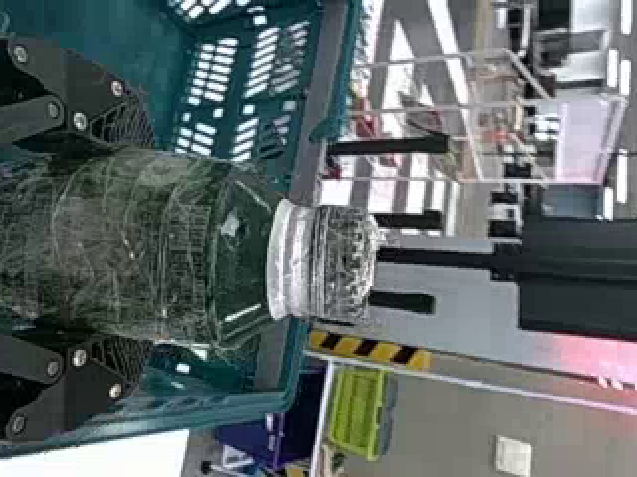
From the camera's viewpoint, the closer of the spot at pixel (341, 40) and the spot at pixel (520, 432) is the spot at pixel (341, 40).
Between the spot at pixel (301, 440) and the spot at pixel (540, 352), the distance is 105 centimeters.
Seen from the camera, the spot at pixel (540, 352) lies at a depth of 179 centimeters.
